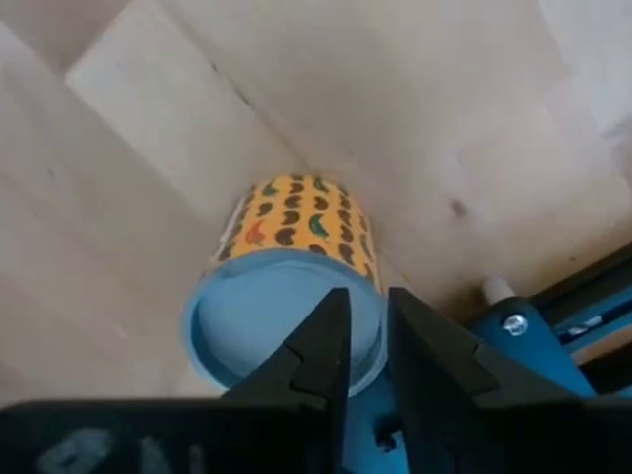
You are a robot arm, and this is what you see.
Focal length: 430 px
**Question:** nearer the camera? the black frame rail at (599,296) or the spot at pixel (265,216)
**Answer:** The spot at pixel (265,216)

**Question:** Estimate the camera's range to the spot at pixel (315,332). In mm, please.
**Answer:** Roughly 77 millimetres

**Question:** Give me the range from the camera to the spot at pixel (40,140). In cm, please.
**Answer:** Roughly 16.5 centimetres

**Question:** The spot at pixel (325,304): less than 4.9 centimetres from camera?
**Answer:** No

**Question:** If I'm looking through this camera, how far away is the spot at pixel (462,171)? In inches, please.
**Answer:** Roughly 6.3 inches

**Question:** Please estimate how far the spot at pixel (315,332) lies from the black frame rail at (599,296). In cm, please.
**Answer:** Roughly 14.7 centimetres

